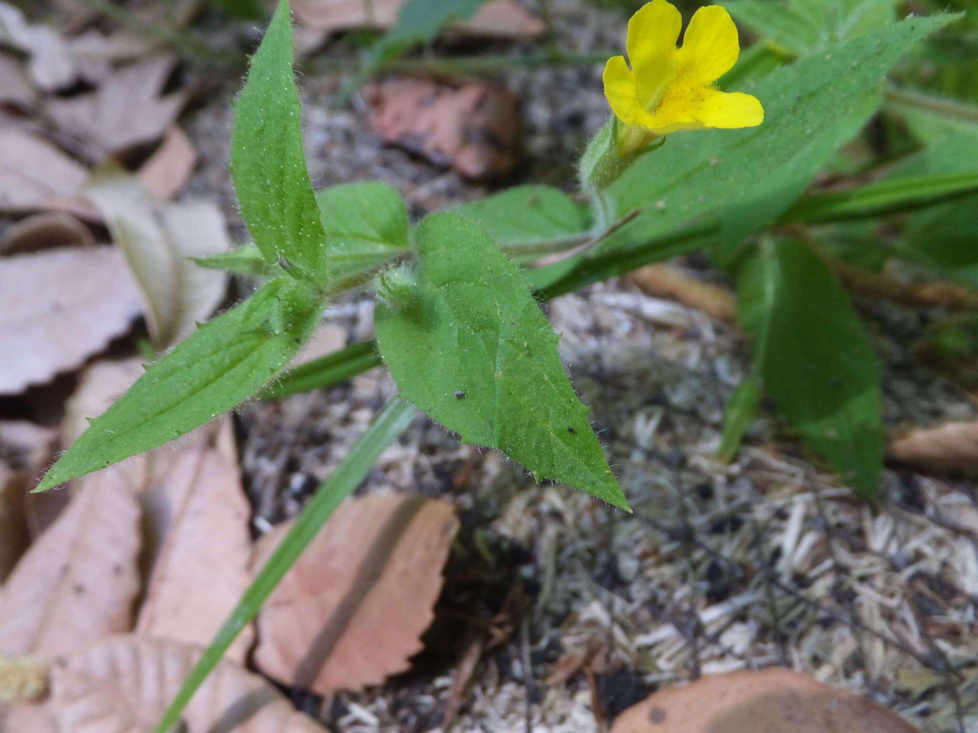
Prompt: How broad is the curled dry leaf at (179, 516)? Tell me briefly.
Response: Just about 1.5 centimetres.

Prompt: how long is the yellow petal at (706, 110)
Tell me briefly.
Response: I'd guess 1.1 centimetres.

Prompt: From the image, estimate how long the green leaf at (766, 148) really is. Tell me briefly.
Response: 4.9 centimetres, roughly.

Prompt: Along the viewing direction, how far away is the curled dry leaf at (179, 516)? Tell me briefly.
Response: Somewhere near 12.0 centimetres.

